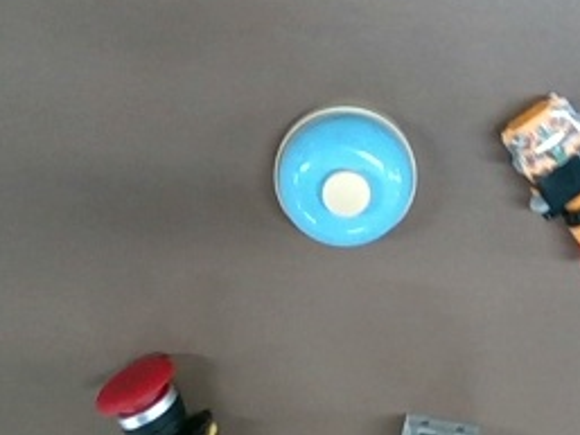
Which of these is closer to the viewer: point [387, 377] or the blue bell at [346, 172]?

the blue bell at [346, 172]

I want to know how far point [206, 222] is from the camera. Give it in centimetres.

around 41.2 cm

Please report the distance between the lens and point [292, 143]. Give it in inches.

around 14.9 in

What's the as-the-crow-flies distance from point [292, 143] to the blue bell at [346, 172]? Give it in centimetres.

around 3.2 cm

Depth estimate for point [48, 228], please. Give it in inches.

around 16.5 in

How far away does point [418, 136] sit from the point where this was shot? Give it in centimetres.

around 39.3 cm

